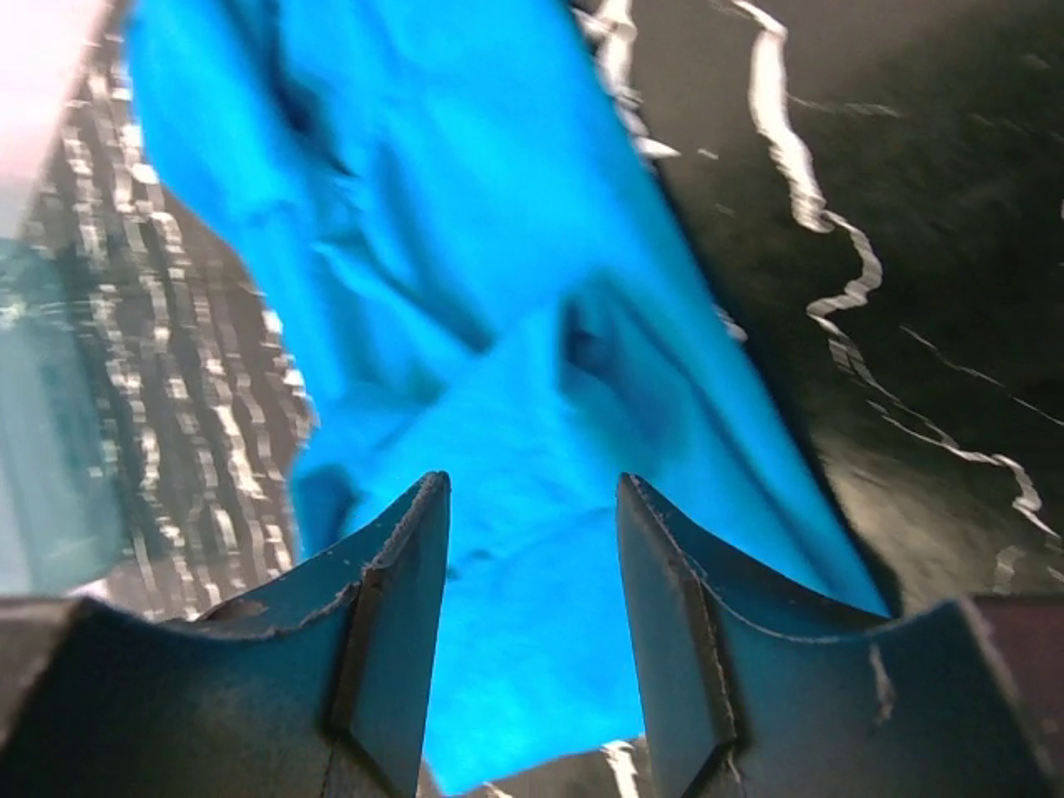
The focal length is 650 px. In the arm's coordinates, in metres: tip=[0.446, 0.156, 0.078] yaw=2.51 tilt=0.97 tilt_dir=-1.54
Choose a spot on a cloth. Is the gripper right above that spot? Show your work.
Cloth: pixel (423, 175)
Going straight down, the gripper lands at: (645, 453)
Offset right in the image ≈ -0.094 m
Offset up in the image ≈ 0.088 m
Image right, in the arm's axes = (cos(yaw), sin(yaw)) = (cos(2.51), sin(2.51)) = (-0.807, 0.590)
Image up, in the arm's axes = (-sin(yaw), cos(yaw)) = (-0.590, -0.807)
Move = offset right × image right + offset up × image up = -0.094 × (-0.807, 0.590) + 0.088 × (-0.590, -0.807) = (0.024, -0.126) m
New position = tip + move = (0.446, 0.156) + (0.024, -0.126) = (0.470, 0.030) m
Length of the move = √(0.024² + (-0.126)²) = 0.128 m
Lined up (within 0.02 m)? 0.128 ≥ 0.02, so no
